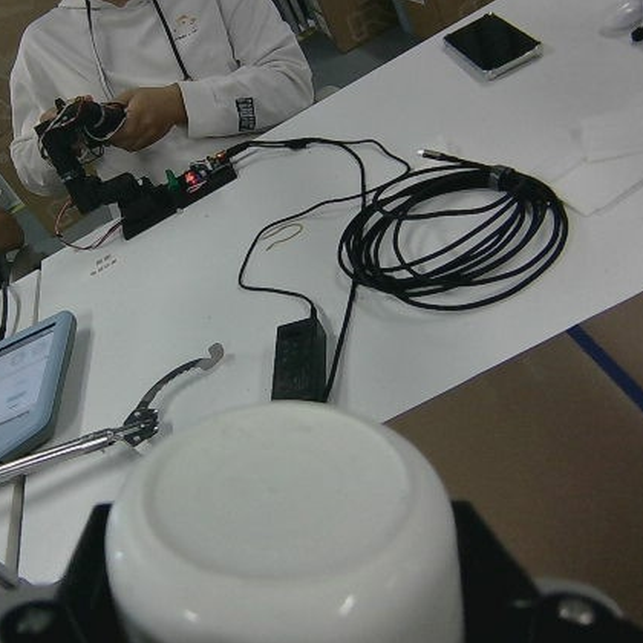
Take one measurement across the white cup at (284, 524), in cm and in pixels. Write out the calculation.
True size ≈ 5.7 cm
Endpoints: (109, 524), (453, 524)
Size in pixels = 453 - 109 = 344 px
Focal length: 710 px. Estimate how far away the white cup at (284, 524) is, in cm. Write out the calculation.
Depth = focal length × true size / size in pixels = 710 × 5.7 / 344 = 11.8 cm
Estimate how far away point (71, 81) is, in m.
1.349
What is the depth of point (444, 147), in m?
0.872
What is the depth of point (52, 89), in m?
1.377
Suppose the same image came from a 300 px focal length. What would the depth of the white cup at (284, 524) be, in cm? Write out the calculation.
Depth = focal length × true size / size in pixels = 300 × 5.7 / 344 = 5.0 cm
